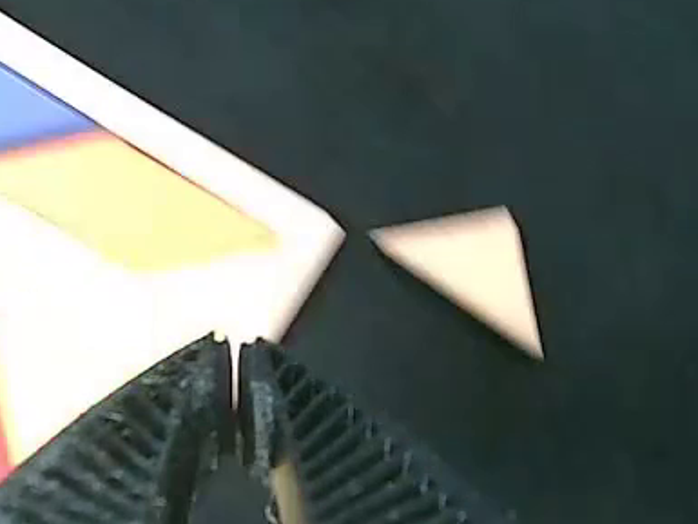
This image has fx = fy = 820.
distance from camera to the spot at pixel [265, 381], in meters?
approx. 0.121 meters
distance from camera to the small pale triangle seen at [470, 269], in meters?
approx. 0.208 meters
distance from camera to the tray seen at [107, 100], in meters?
approx. 0.194 meters
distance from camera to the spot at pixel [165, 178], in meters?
approx. 0.196 meters
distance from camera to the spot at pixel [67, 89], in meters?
approx. 0.193 meters
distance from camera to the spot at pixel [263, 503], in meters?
approx. 0.201 meters
